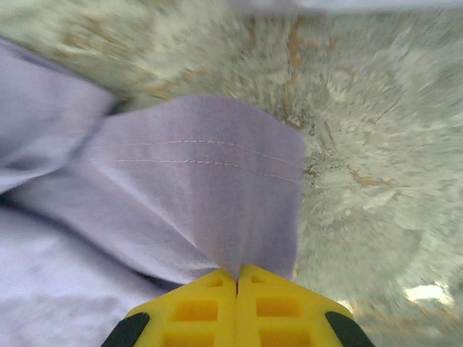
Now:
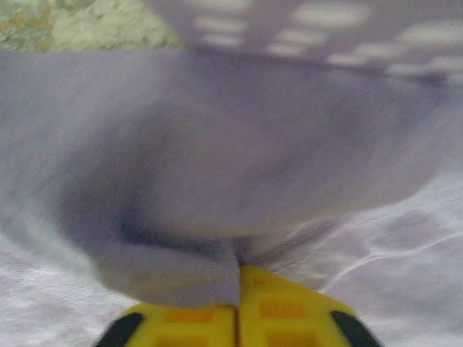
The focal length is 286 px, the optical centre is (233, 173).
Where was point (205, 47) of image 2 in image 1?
[248, 19]
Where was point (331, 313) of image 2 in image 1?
on the gripper
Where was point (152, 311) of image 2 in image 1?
on the gripper
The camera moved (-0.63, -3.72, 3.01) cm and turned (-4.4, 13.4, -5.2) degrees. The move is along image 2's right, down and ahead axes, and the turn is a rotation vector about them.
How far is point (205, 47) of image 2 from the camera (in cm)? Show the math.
Match in image 1: (248, 19)
Lens distortion: small
With the camera's turn undone = (248, 19) rotated by (4.4, -13.4, 5.2) degrees = (196, -13)
Disparity in y = -13 − 47 = -60 px
Pixels from centre = -13 − 173 = -186 px
Depth = (focal length × move down − pixels from centre × move ahead) ÷ disparity = (286 × (-3.72) − (-186) × 3.01) ÷ (-60) = (-1063.92 − (-559.86)) ÷ (-60) = -504.06 ÷ (-60) = 8.4 cm
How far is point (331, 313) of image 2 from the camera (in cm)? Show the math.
Match in image 1: it moves with the camera, so can't triangulate
Depth by eye ≈ 6.2 cm
